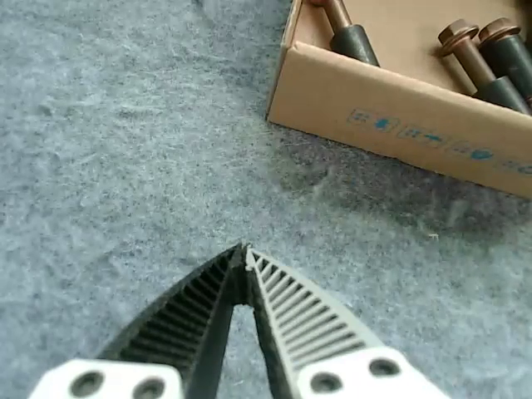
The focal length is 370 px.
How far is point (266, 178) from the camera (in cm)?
17.0
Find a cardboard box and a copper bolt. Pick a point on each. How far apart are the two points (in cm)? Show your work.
Cardboard box: pixel (403, 110), depth ≈ 14.3 cm
Copper bolt: pixel (457, 36), depth ≈ 19.0 cm
Offset in the image plane ≈ 6.6 cm
Depth offset = 19.0 - 14.3 = 4.7 cm
Total distance = √(offset in the image plane² + depth offset²) = √(6.6² + 4.7²) = 8.1 cm
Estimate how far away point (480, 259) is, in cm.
16.9
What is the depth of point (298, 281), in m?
0.106
